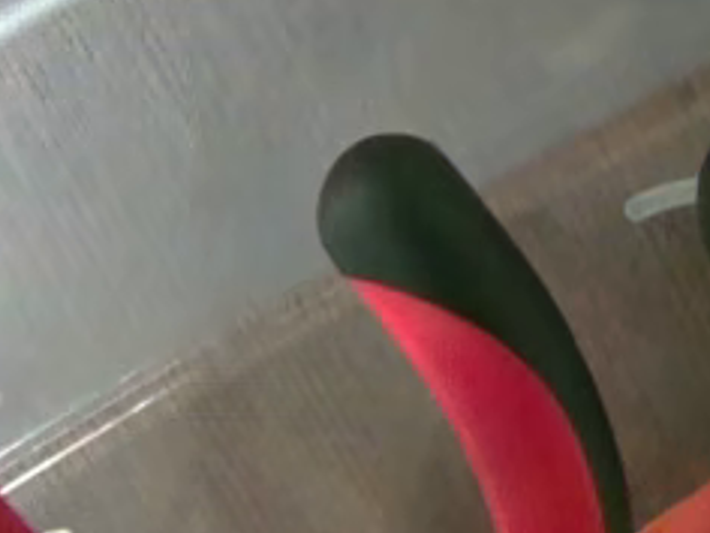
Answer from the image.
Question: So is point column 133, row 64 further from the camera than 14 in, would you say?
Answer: Nope

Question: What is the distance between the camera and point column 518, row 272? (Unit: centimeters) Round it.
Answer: It's 8 cm away.

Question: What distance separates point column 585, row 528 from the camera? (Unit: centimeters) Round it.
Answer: The depth is 8 cm.

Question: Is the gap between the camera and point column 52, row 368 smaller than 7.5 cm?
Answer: Nope

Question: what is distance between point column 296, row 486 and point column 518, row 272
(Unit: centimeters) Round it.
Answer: They're about 7 cm apart.

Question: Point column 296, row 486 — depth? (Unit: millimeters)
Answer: Around 141 mm.

